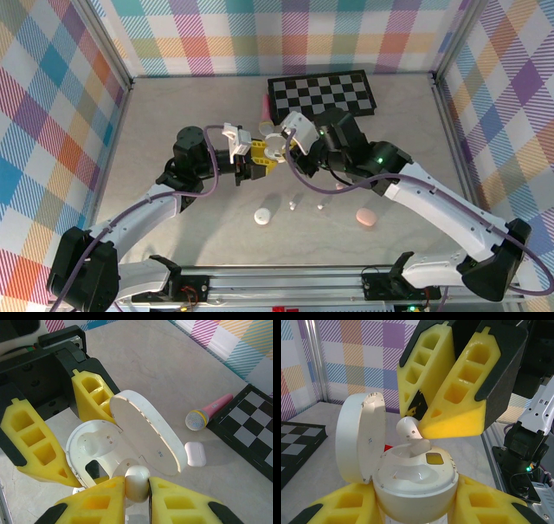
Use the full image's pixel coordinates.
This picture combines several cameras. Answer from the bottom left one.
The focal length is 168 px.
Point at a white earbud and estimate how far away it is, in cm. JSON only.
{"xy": [137, 484], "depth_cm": 8.7}
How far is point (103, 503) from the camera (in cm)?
7.1
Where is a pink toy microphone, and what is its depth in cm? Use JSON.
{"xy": [205, 414], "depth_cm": 40.7}
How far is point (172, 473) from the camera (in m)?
0.096
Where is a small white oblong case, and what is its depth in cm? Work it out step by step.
Location: (196, 454)
Endpoints: (193, 441), (197, 466)
Size in the image = sqrt((197 - 193)**2 + (466 - 441)**2) = 25 px
Real size ~ 5.8 cm
Distance from the camera = focal length * real size / size in the image = 168 * 5.8 / 25 = 39.0 cm
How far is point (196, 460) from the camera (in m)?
0.375
